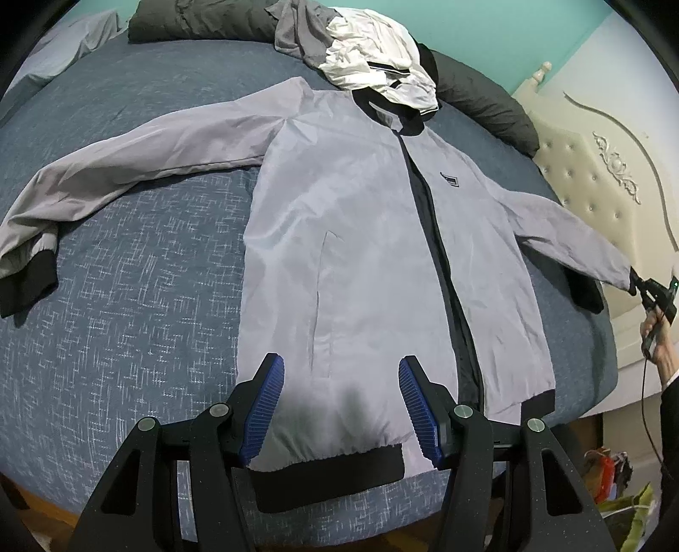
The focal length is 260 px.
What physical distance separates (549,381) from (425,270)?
0.957ft

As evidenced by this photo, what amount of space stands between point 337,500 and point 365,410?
3.55 inches

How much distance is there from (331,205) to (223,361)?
0.196 metres

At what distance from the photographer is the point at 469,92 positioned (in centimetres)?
71.5

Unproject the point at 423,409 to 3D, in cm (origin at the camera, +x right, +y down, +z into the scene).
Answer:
(2.8, 4.2, 7.9)

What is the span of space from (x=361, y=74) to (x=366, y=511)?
2.552ft

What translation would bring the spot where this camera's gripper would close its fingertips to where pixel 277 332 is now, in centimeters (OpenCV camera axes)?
(-4.9, 0.0, 6.6)

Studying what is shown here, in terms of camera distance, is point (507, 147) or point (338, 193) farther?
point (507, 147)

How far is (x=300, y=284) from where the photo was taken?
0.739ft

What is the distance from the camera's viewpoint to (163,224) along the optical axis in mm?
216

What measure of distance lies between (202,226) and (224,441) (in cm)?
23.3

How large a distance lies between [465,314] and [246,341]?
26.0 cm

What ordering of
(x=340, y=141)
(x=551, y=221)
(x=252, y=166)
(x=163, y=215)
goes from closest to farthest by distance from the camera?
(x=163, y=215), (x=252, y=166), (x=340, y=141), (x=551, y=221)

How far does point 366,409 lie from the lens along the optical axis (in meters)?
0.198

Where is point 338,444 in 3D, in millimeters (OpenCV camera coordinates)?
(-2, 122, 176)

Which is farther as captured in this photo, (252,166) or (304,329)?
(252,166)

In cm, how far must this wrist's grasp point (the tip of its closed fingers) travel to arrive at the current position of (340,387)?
8.7

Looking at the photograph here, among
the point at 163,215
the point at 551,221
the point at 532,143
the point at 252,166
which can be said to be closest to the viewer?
the point at 163,215

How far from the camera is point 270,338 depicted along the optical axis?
0.192 m

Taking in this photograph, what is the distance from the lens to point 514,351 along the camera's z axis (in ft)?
0.980

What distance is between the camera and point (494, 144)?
79.9 centimetres

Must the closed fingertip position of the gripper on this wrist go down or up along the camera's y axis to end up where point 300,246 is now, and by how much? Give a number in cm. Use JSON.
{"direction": "up", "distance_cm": 7.3}

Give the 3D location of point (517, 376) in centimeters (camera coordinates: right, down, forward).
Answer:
(24.0, 12.0, 27.9)

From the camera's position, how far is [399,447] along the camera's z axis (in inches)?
7.65

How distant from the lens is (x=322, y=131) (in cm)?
33.2

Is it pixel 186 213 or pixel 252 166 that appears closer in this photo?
pixel 186 213

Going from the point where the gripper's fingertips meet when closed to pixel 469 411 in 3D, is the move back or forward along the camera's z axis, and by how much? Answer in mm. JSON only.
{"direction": "back", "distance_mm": 59}
